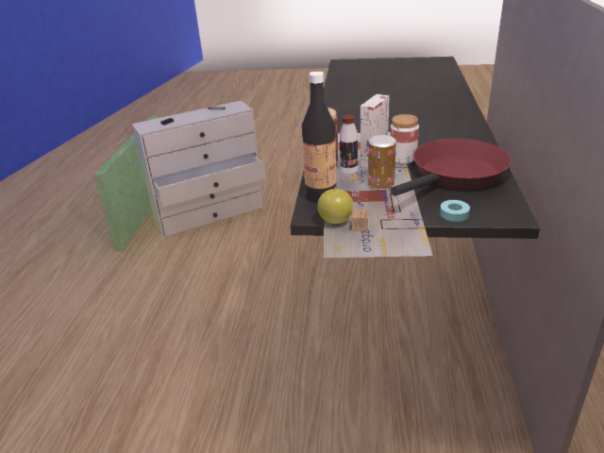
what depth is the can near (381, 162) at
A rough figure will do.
1.3 metres.

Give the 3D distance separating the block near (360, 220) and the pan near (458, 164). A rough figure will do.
0.4 metres.

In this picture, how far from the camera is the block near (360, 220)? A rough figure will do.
1.2 metres.

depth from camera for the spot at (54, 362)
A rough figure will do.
2.2 metres.

